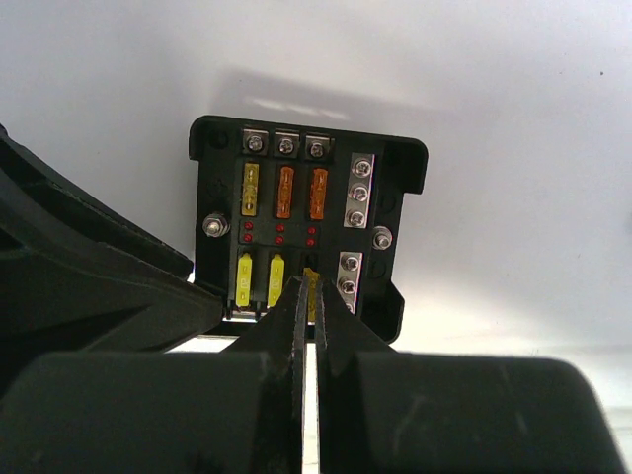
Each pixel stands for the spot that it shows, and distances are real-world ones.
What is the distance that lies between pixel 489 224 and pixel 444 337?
0.202ft

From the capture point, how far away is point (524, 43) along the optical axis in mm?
168

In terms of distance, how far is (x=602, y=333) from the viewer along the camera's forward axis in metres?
0.21

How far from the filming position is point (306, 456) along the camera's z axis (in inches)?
8.23

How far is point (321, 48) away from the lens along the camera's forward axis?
6.27 inches

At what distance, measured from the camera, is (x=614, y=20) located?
0.555 ft

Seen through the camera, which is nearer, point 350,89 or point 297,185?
point 297,185

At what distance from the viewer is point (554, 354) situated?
0.688ft

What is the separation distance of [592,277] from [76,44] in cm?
26.1

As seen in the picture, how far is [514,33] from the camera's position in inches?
6.53

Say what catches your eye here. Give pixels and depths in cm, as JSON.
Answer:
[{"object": "small yellow fuse", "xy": [310, 276], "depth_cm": 14.4}, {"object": "fuse box", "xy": [395, 178], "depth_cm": 15.2}]

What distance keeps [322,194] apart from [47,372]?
0.382 feet

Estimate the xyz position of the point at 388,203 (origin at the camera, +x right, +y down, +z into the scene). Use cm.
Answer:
(2.8, -1.4, 15.4)

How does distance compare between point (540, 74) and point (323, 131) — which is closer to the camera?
point (323, 131)

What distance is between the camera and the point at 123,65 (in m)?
0.15

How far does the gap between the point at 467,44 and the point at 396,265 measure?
10.2 centimetres

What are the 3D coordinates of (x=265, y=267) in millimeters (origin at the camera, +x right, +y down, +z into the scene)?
(-21, 11, 149)

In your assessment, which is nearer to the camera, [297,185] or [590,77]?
[297,185]
